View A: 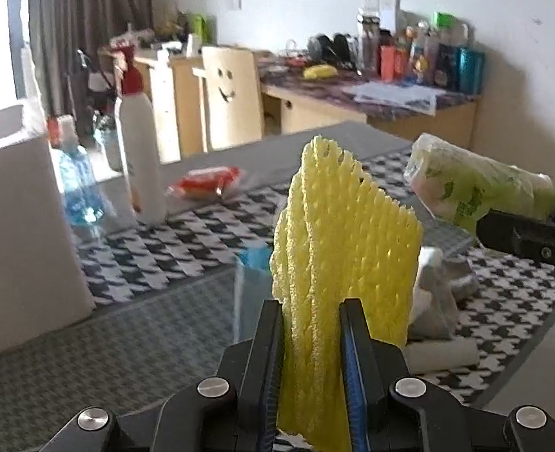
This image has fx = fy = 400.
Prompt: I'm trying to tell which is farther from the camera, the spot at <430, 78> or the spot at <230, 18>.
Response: In terms of distance to the camera, between the spot at <430, 78> and the spot at <230, 18> the larger belongs to the spot at <230, 18>.

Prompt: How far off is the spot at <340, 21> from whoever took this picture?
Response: Relative to the camera, the spot at <340, 21> sits at a depth of 1.48 m.

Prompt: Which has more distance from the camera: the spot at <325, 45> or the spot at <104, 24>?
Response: Between the spot at <104, 24> and the spot at <325, 45>, the more distant from the lens is the spot at <104, 24>.

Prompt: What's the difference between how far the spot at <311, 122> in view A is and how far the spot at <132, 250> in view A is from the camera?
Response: The distance from the camera to the spot at <311, 122> in view A exceeds that to the spot at <132, 250> in view A by 0.61 m.

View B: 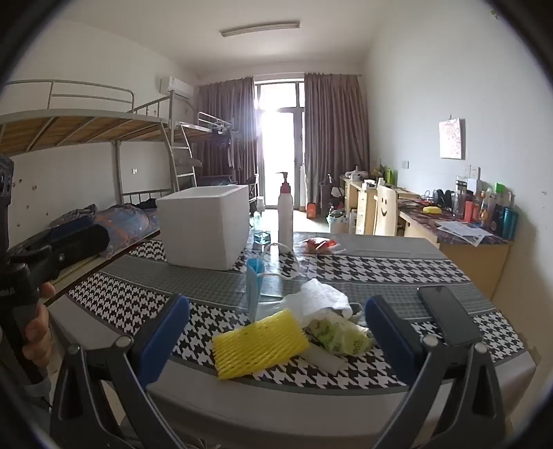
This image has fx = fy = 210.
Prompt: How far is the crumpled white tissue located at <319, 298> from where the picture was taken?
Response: The depth of the crumpled white tissue located at <319, 298> is 0.26 m.

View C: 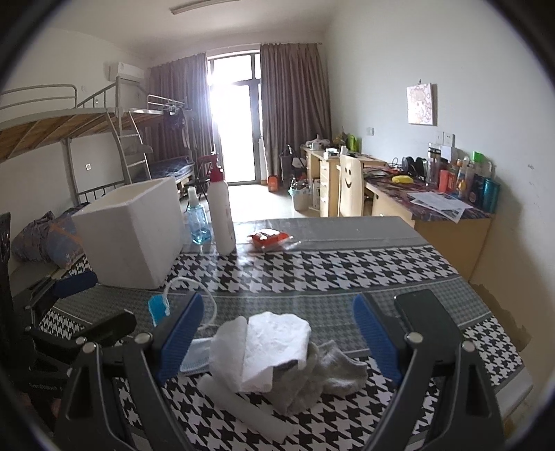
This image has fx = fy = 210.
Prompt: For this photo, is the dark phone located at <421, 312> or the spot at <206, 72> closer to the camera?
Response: Of the two, the dark phone located at <421, 312> and the spot at <206, 72>, the one nearest the camera is the dark phone located at <421, 312>.

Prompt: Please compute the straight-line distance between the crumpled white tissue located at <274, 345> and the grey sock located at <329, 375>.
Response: Measured point to point, the crumpled white tissue located at <274, 345> and the grey sock located at <329, 375> are 0.07 m apart.

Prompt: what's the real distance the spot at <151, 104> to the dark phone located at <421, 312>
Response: The spot at <151, 104> and the dark phone located at <421, 312> are 2.99 m apart.

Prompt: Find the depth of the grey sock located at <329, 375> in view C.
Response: From the lens, the grey sock located at <329, 375> in view C is about 0.18 m away.

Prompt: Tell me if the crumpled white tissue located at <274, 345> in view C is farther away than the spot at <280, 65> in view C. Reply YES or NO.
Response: NO.

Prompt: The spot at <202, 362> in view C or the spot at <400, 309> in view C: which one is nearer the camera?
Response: From the camera's viewpoint, the closer of the spot at <202, 362> in view C and the spot at <400, 309> in view C is the spot at <202, 362> in view C.

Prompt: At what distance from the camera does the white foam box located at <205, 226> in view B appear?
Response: The range from the camera to the white foam box located at <205, 226> in view B is 0.40 m.

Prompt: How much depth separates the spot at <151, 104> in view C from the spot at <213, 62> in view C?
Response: Seen from the camera, the spot at <213, 62> in view C lies further off than the spot at <151, 104> in view C by about 0.86 m.

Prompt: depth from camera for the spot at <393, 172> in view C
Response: The spot at <393, 172> in view C appears at a camera distance of 1.09 m.

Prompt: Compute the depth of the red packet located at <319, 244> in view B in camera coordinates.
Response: Along the camera's viewing axis, the red packet located at <319, 244> in view B is 0.51 m out.

